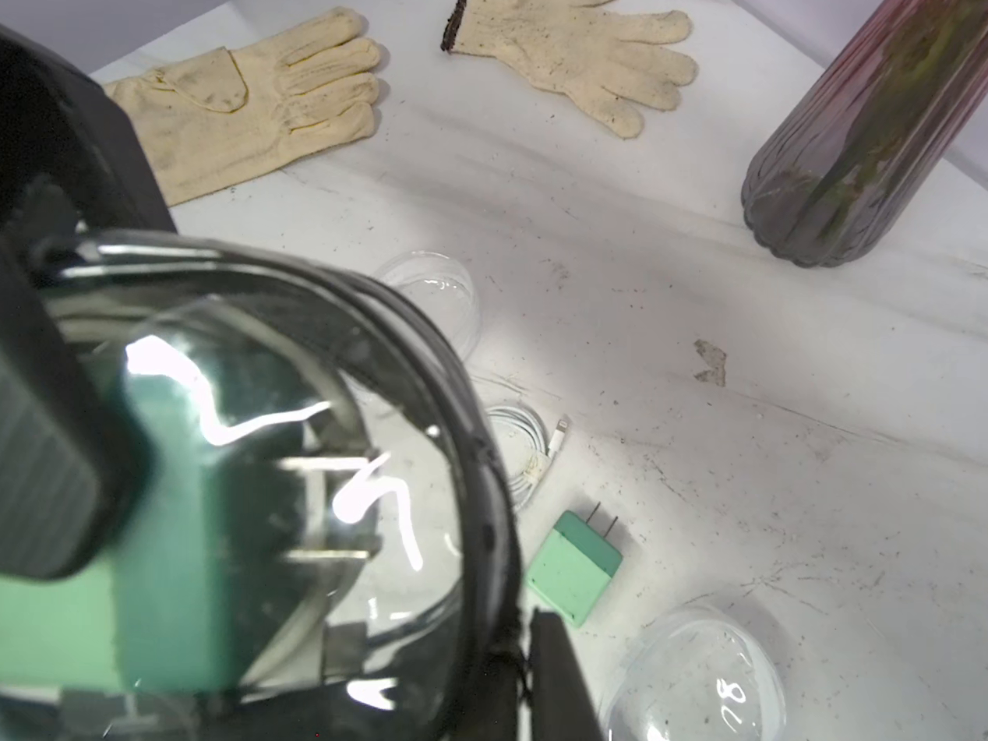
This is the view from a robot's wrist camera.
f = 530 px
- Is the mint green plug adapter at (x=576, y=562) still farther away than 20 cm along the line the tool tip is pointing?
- no
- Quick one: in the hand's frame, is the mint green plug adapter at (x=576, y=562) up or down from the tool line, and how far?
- 14.4 cm down
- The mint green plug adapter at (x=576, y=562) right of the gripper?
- yes
